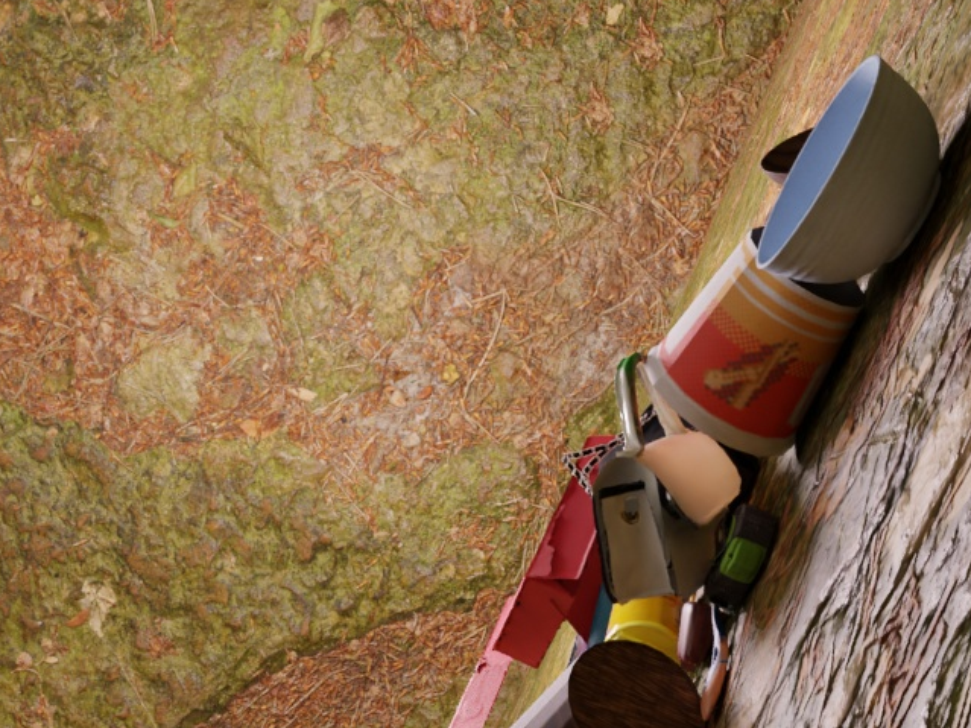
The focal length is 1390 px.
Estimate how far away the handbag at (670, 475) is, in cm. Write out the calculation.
Edges: (637, 356), (616, 602)
Physical size ≈ 18.0 cm
Size in the image = √((637 - 616)² + (602 - 356)²) = 247 px
Depth = focal length × physical size / size in the image = 1390 × 18.0 / 247 = 101.3 cm
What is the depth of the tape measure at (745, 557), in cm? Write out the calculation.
Edges: (761, 508), (722, 608)
Physical size ≈ 7.4 cm
Size in the image = √((761 - 722)² + (608 - 508)²) = 107 px
Depth = focal length × physical size / size in the image = 1390 × 7.4 / 107 = 96.1 cm
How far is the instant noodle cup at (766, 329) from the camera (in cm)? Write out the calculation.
Edges: (760, 229), (660, 423)
Physical size ≈ 15.6 cm
Size in the image = √((760 - 660)² + (423 - 229)²) = 218 px
Depth = focal length × physical size / size in the image = 1390 × 15.6 / 218 = 99.5 cm
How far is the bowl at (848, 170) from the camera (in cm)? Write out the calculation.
Edges: (899, 74), (783, 277)
Physical size ≈ 15.0 cm
Size in the image = √((899 - 783)² + (277 - 74)²) = 234 px
Depth = focal length × physical size / size in the image = 1390 × 15.0 / 234 = 89.1 cm
